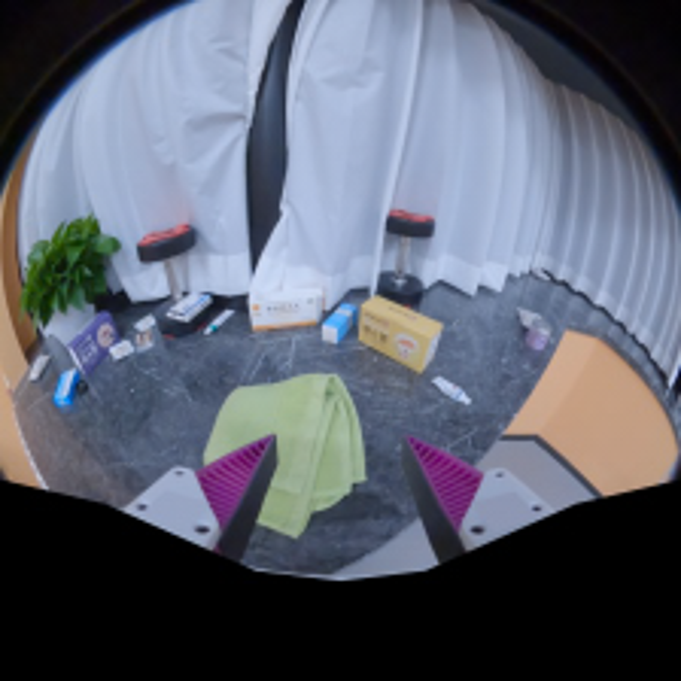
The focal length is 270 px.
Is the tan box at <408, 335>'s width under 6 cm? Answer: no
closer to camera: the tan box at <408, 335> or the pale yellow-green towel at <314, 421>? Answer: the pale yellow-green towel
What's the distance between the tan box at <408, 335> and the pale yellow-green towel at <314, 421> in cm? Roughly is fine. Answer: 27 cm
